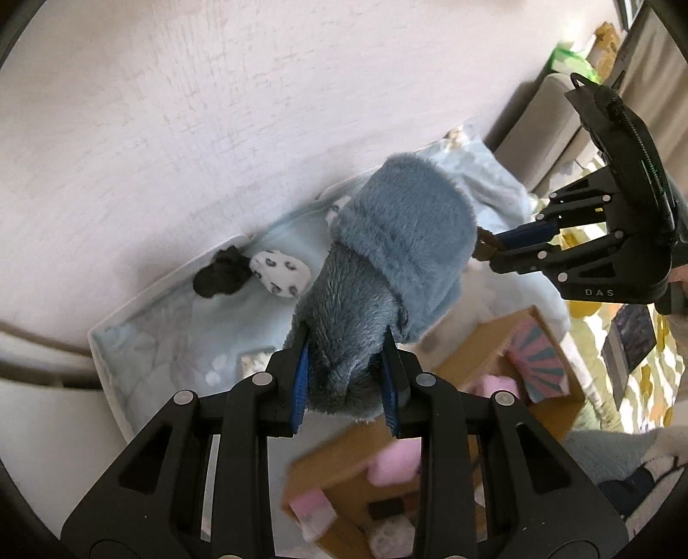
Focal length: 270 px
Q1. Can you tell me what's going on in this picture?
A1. A gripper is holding a fuzzy blue-grey item over a pale blue cloth, with an open cardboard box of small items below and another gripper at the right.

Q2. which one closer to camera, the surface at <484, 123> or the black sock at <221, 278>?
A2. The black sock at <221, 278>

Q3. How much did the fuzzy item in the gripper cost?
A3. I can't tell its price from a photo.

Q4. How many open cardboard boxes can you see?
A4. Just one.

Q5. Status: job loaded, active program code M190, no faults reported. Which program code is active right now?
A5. The active program code is M190.

